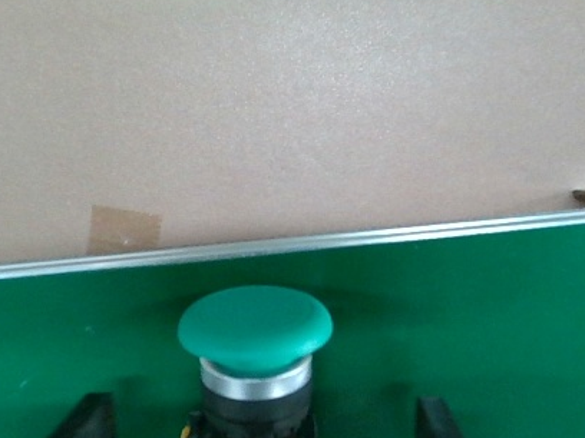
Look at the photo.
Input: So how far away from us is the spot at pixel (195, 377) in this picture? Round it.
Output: Around 6 inches.
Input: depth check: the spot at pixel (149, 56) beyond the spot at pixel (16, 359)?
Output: yes
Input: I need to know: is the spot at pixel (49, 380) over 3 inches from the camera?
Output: yes
